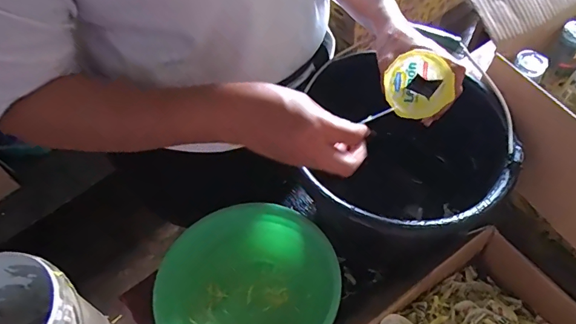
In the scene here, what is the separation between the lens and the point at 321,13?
1.661ft

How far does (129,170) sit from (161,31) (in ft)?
3.42

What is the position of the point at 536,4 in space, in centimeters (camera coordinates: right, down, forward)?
(34.4, -21.8, 55.6)

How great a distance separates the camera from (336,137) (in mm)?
389

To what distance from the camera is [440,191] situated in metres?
0.62

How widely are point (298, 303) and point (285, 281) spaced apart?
0.04m

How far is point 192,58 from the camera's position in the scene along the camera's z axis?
444 mm

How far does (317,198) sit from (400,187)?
133mm

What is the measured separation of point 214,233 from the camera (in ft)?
2.02

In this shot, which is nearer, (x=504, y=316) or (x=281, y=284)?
(x=504, y=316)

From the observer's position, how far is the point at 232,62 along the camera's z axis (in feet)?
1.49

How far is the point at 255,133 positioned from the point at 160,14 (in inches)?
5.38

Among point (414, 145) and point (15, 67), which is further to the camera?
point (414, 145)

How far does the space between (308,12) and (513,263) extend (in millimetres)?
423

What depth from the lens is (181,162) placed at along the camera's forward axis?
1.41m

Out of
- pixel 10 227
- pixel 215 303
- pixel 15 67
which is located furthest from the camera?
pixel 10 227

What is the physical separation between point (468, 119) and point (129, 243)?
1.16 m

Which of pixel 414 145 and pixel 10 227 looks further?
pixel 10 227

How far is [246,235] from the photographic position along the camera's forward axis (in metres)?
0.62

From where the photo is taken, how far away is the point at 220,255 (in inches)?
24.29

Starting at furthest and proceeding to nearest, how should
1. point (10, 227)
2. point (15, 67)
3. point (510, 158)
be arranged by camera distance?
1. point (10, 227)
2. point (510, 158)
3. point (15, 67)

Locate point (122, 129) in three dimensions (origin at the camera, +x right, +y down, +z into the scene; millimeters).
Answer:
(-194, -37, 531)

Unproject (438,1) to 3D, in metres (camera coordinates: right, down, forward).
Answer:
(0.682, -0.723, 1.867)
